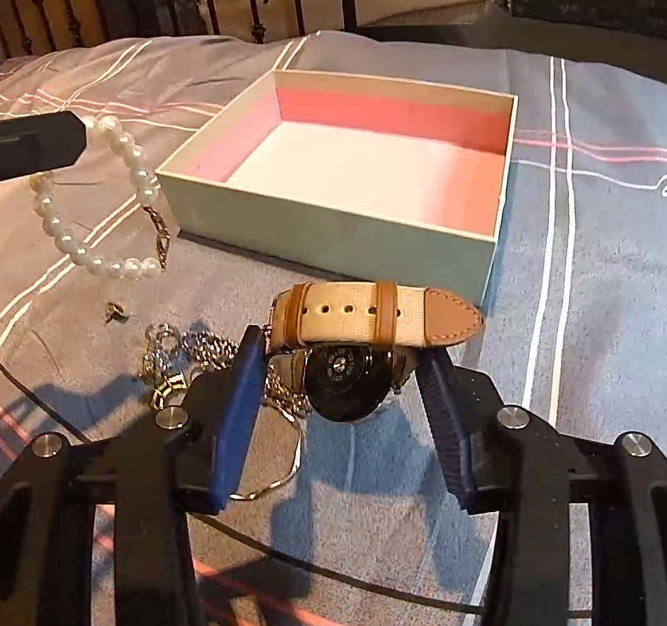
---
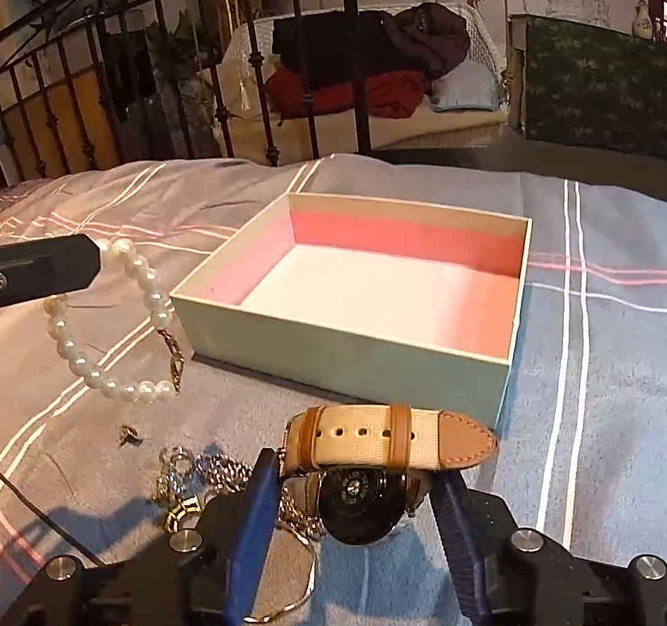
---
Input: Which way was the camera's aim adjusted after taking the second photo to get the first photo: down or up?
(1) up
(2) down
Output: 2
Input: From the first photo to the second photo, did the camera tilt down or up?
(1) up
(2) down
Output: 1
